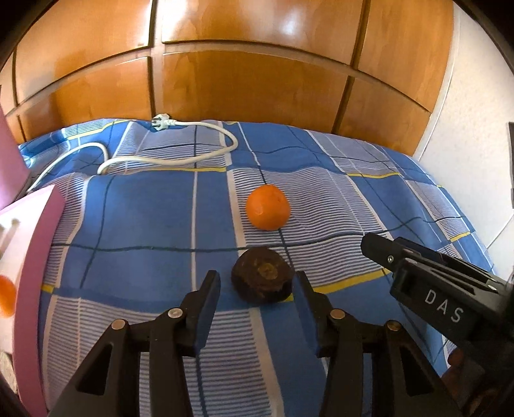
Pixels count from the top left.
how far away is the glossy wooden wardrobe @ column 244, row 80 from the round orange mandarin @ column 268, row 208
Straight line: 27.0 centimeters.
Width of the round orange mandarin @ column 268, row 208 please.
3.7 centimeters
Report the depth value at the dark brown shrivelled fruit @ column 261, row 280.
I'd estimate 11.9 centimeters.
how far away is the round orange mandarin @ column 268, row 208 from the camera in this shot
Estimated at 15.7 centimeters.
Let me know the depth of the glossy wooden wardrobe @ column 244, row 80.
It's roughly 28.0 centimeters from the lens.
